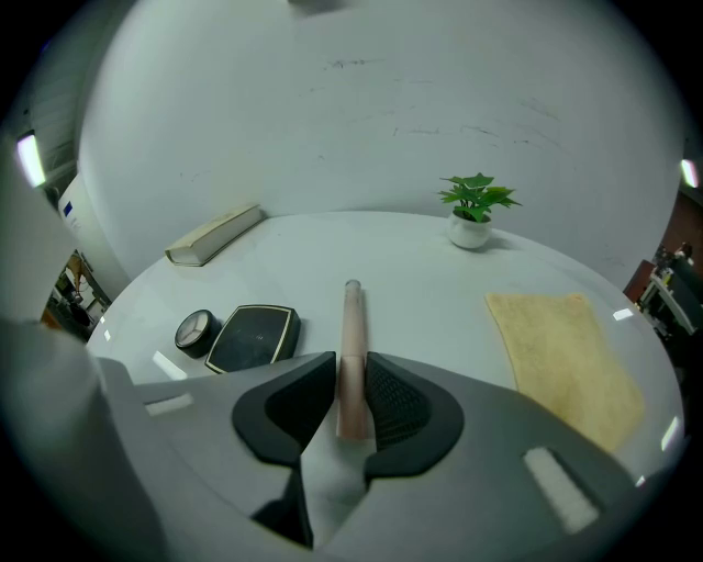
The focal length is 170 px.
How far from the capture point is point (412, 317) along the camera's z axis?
0.444 ft

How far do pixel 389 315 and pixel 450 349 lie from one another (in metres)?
0.057

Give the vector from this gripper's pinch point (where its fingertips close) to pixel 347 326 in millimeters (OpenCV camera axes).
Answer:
(4, -12, 23)

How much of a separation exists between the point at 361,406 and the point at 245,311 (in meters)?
0.123

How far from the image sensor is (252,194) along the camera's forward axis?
38.0 centimetres

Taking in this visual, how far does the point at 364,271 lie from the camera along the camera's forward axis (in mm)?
190

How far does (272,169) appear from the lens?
0.333 meters

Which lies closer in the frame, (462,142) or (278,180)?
(462,142)

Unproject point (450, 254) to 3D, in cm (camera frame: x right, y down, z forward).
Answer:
(13.2, -2.9, 20.0)

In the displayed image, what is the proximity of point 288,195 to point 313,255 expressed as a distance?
0.242 metres

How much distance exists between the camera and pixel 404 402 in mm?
61

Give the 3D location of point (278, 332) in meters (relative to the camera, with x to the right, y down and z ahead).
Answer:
(-0.055, 0.042, 0.114)

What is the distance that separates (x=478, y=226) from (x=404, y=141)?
0.754ft

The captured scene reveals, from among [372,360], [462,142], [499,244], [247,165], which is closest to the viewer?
[372,360]

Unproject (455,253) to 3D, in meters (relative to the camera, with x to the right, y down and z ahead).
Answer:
(0.139, -0.031, 0.201)

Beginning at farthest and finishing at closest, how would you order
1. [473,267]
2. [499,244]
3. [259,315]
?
[499,244]
[473,267]
[259,315]

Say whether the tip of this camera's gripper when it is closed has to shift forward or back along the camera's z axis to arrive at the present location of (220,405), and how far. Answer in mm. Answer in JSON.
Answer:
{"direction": "back", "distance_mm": 67}

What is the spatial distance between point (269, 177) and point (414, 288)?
411mm

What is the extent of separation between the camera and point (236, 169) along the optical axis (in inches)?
13.26

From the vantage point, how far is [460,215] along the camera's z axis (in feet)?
0.606

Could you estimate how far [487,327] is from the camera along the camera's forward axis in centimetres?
11.5

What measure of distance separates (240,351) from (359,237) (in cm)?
21.8

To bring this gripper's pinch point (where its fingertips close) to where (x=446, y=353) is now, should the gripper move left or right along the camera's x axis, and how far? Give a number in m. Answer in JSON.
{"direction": "right", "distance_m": 0.077}

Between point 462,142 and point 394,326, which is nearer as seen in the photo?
point 394,326

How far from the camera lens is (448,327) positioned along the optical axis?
0.122 m

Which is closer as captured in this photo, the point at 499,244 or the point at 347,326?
the point at 347,326

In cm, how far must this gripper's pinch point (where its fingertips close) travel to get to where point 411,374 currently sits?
5.1
